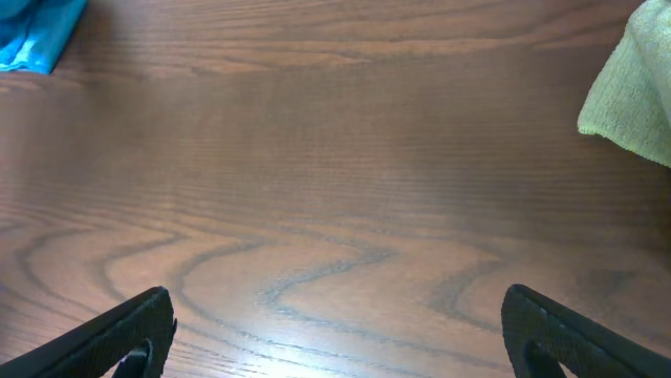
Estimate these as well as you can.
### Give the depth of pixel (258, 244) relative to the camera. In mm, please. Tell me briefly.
The distance between the lens and pixel (258, 244) is 301mm.

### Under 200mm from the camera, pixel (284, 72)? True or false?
false

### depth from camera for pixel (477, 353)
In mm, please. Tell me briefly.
Pixel (477, 353) sits 233mm from the camera.

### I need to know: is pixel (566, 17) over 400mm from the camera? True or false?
false

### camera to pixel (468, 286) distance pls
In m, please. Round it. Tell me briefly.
The estimated depth of pixel (468, 286) from the camera is 0.25m.

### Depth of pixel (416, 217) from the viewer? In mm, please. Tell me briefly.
From where the picture was taken, pixel (416, 217) is about 271mm away.

